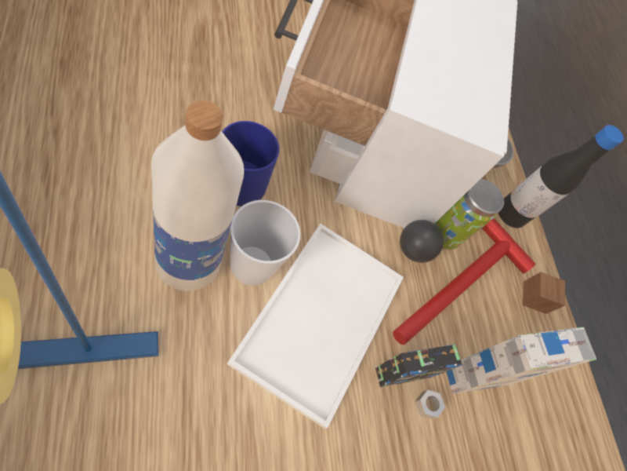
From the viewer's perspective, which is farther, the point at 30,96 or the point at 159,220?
the point at 30,96

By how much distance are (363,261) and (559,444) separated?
0.38 meters

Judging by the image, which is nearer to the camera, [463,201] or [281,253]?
[281,253]

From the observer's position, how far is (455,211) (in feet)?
2.39

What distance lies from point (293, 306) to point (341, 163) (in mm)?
227

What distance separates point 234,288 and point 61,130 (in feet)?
1.13

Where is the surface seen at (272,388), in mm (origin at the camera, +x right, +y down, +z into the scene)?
(-52, 194, 621)

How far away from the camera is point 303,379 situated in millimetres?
645

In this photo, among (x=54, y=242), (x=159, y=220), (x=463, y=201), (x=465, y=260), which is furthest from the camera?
(x=465, y=260)

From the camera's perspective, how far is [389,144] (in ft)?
2.12

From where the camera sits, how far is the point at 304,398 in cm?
63.5

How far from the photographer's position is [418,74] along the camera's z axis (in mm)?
637

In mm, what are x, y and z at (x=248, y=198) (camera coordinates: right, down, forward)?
(-95, -54, 722)

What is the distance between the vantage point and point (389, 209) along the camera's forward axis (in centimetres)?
76.7

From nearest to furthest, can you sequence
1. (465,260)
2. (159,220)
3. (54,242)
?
(159,220) < (54,242) < (465,260)

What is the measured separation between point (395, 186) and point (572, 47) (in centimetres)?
67.1

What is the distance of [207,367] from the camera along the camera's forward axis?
0.62 meters

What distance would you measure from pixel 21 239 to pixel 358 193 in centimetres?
51.2

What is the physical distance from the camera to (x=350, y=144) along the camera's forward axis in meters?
0.82

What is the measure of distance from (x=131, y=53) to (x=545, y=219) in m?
0.94

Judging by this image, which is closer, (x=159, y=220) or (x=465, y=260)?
(x=159, y=220)

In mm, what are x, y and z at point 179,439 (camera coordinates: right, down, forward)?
(-158, 240, 579)

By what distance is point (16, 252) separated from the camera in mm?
623
